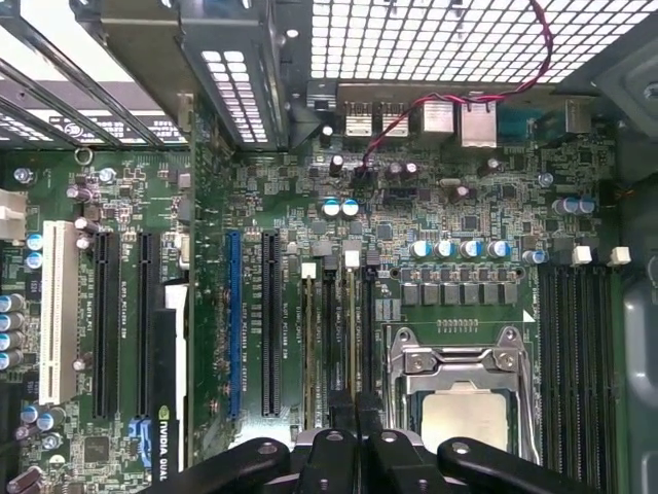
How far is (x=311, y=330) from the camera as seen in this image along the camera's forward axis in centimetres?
20.5

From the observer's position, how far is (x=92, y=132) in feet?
0.604

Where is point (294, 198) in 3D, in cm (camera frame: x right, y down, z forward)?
(-1.7, -2.8, 21.0)

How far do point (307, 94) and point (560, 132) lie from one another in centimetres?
12.5

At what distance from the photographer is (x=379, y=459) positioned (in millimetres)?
103

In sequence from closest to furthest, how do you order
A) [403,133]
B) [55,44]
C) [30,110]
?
[55,44], [30,110], [403,133]

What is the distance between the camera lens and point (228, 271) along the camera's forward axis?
19.1cm

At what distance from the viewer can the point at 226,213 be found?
18.3 centimetres

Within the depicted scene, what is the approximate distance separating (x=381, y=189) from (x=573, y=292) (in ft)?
0.374

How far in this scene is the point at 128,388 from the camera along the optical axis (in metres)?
0.202

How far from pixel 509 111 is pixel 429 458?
16.9cm

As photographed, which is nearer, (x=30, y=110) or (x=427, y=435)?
(x=30, y=110)

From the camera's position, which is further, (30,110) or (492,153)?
(492,153)

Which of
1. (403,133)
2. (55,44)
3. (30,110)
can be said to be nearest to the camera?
(55,44)

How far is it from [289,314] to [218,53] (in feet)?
0.417

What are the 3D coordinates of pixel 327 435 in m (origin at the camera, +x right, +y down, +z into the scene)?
(0.000, 0.053, 0.119)

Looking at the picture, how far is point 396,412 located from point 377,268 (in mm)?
74

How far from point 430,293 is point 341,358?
2.19 inches

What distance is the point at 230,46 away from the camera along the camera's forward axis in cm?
11.2

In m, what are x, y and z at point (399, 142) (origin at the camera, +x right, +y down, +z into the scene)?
(0.036, -0.056, 0.206)

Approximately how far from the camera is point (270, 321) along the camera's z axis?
204 millimetres

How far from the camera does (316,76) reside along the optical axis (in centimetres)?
17.2
